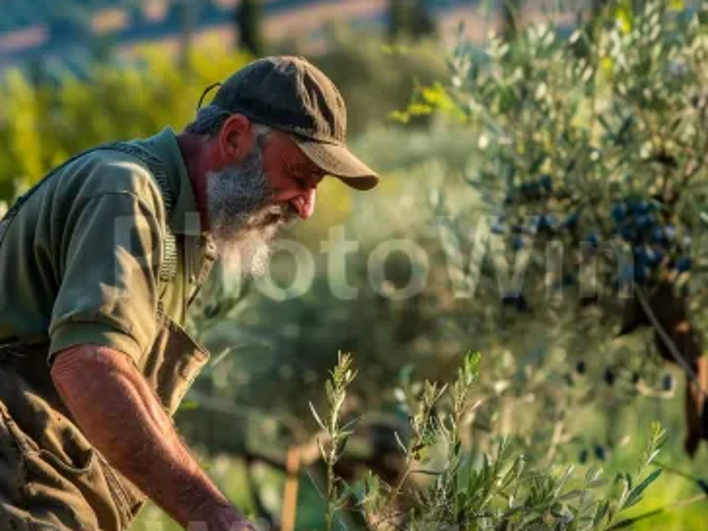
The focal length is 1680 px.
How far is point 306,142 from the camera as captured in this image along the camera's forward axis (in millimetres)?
4043

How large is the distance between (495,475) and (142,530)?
766cm

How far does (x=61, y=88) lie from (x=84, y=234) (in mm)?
30864

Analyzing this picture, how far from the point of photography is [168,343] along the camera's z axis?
13.9 feet

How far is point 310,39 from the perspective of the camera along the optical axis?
63917 mm

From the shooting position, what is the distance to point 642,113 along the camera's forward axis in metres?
6.16

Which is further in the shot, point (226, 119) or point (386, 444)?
point (386, 444)

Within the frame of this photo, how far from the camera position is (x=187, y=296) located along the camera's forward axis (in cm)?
426

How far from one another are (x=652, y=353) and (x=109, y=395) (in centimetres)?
354

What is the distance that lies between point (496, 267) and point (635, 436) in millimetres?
6431

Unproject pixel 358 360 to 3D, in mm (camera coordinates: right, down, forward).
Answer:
(42, 831, 14607)

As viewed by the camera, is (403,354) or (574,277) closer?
(574,277)

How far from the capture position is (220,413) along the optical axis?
14.4 metres

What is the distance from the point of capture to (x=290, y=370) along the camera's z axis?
1461 centimetres

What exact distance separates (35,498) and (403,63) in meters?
45.3

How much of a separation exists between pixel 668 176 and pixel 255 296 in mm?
8941

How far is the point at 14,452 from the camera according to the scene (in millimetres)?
3910

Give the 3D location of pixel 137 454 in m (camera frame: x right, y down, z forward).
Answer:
(-0.46, 0.40, 3.55)

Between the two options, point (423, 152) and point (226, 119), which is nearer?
point (226, 119)

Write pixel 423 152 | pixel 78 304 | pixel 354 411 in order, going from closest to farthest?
pixel 78 304 → pixel 354 411 → pixel 423 152

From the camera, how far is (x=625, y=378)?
6.95 m

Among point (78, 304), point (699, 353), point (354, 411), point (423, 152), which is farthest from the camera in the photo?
point (423, 152)

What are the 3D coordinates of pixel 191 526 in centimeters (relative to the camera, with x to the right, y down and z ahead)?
(-34, 54, 350)
